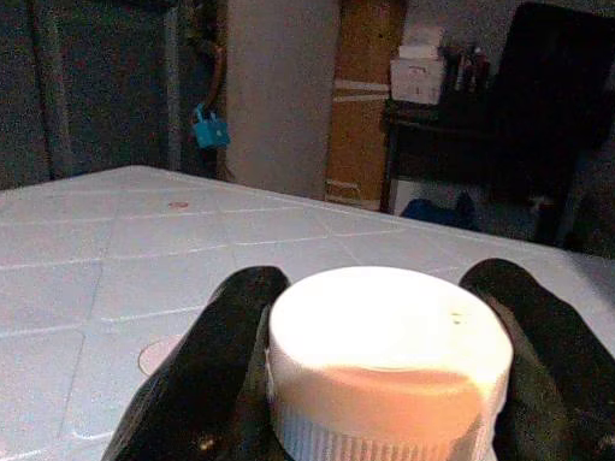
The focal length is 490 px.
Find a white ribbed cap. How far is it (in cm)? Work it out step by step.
Position in the image: (391, 359)
Opposite edges: (270, 378), (506, 386)
Size in the image = √((506 - 270)² + (386 - 378)²) = 236 px
Actual size ≈ 3.3 cm
Distance = focal length × actual size / size in the image = 490 × 3.3 / 236 = 6.9 cm
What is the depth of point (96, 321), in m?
0.332
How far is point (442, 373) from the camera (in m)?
0.065
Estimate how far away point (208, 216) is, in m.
0.563
